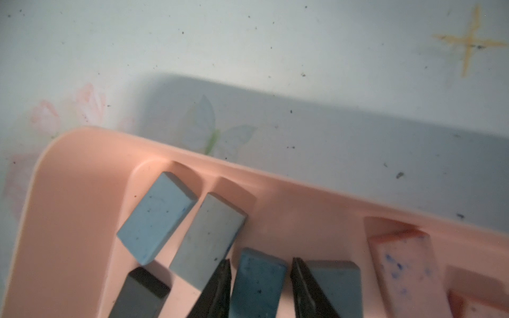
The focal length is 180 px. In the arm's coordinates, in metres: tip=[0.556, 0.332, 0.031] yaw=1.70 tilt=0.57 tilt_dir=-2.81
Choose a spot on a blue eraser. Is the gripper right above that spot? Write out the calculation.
Blue eraser: at (167, 203)
Spot straight below the gripper: (257, 266)
Offset right in the image ≈ -0.052 m
Offset up in the image ≈ 0.030 m
Image right, in the arm's axes = (cos(yaw), sin(yaw)) = (cos(1.70), sin(1.70)) = (-0.129, 0.992)
Image up, in the arm's axes = (-sin(yaw), cos(yaw)) = (-0.992, -0.129)
Move = offset right · image right + offset up · image up = -0.052 · (-0.129, 0.992) + 0.030 · (-0.992, -0.129) = (-0.023, -0.055) m
New position = tip + move = (0.556, 0.332) + (-0.023, -0.055) = (0.533, 0.277) m
Length of the move = √((-0.023)² + (-0.055)²) = 0.060 m
Lined up (within 0.02 m)? 0.060 ≥ 0.02, so no
